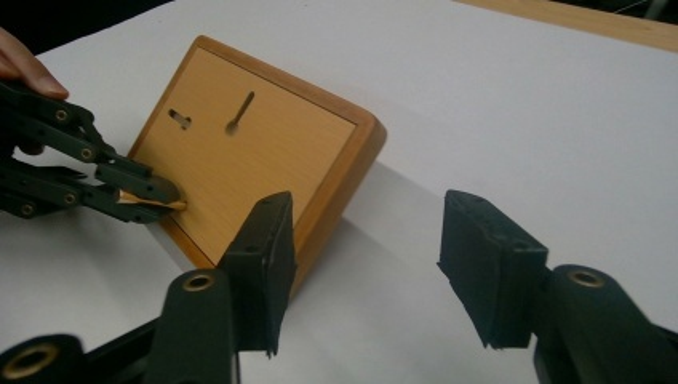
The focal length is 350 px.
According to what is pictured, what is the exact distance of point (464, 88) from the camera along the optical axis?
296 millimetres

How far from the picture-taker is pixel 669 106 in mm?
259

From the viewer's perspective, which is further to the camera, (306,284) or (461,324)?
(306,284)

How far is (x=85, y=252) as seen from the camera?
232 mm

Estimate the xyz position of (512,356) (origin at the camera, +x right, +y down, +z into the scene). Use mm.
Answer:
(82, 78, 163)

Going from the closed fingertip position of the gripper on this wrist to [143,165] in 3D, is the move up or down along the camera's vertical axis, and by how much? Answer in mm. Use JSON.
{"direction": "up", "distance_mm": 21}

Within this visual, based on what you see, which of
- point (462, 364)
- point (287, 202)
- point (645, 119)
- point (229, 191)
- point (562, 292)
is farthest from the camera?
point (645, 119)

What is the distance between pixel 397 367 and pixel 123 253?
0.186m

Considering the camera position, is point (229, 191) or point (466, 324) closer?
point (466, 324)

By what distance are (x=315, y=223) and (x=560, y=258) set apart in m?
0.139

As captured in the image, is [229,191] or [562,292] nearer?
[562,292]

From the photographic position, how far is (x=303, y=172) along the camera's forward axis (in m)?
0.175

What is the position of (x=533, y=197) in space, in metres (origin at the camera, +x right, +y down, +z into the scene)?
(0.124, 0.004, 0.220)

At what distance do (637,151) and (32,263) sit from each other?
16.34 inches

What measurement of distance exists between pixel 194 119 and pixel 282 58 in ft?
0.553

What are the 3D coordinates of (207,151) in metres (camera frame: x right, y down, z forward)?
(-0.081, -0.025, 0.214)

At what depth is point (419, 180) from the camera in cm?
23.8

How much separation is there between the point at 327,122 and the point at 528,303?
12.6cm

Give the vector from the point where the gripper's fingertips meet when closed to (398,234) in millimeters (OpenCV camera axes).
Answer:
(28, 20, 100)

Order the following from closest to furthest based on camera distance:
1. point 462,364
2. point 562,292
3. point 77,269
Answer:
1. point 562,292
2. point 462,364
3. point 77,269

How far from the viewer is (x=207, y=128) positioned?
0.714 ft

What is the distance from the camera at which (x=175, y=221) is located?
0.217 meters

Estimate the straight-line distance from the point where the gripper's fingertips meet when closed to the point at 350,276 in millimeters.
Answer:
96

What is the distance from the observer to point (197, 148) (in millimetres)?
219

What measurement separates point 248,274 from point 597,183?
239 millimetres

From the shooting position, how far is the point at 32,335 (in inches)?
7.83

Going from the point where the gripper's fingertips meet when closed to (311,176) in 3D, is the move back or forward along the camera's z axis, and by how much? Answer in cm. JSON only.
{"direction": "forward", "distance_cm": 5.9}
